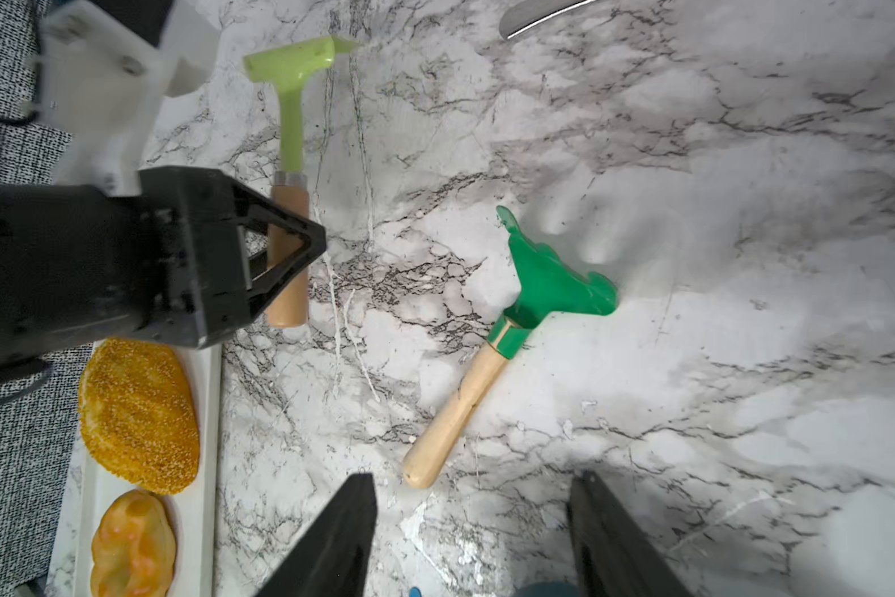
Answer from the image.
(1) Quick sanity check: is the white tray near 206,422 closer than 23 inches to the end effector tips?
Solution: yes
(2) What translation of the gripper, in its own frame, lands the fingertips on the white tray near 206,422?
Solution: left: 9.3 inches, down: 6.5 inches, forward: 7.2 inches
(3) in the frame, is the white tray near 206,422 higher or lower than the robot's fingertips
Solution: higher
